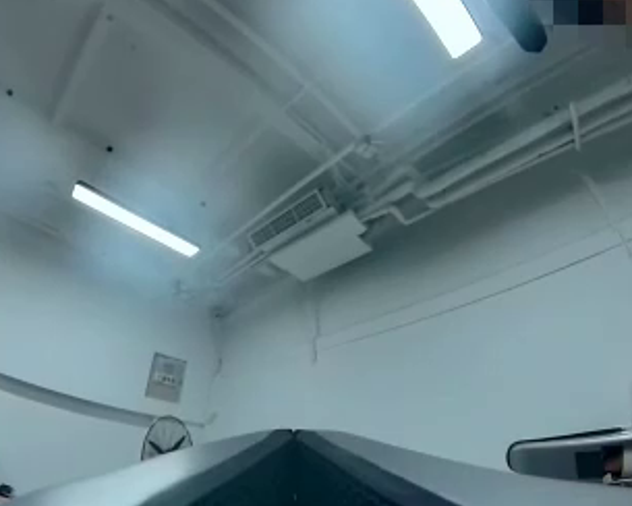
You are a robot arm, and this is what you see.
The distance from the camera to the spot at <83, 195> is 218.0 centimeters.
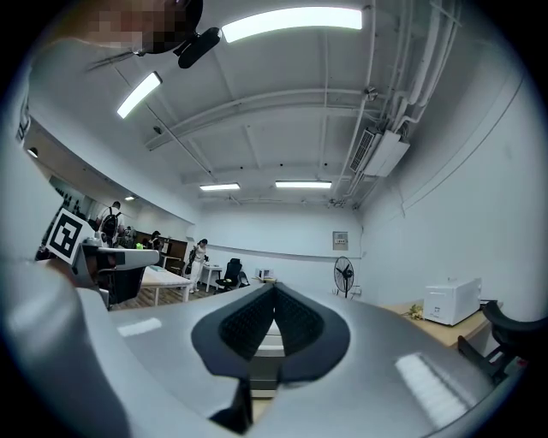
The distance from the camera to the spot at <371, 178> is 260.6 centimeters.
